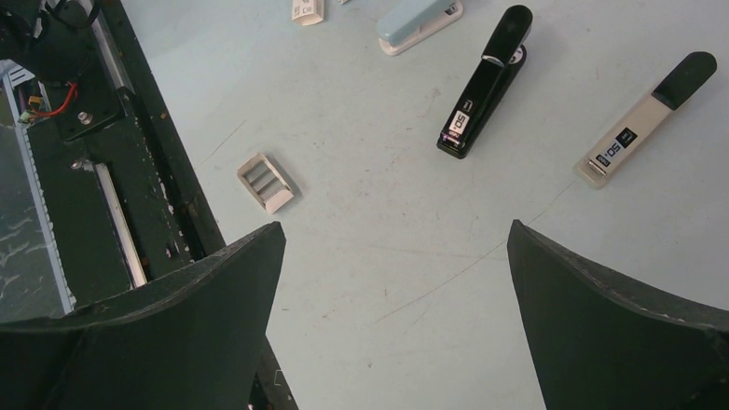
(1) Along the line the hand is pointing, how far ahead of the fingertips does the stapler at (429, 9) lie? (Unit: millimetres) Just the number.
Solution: 330
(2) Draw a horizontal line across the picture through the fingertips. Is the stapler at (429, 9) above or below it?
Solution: above
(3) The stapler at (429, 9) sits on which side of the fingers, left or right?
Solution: right
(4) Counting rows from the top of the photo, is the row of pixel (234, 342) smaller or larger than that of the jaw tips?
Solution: larger
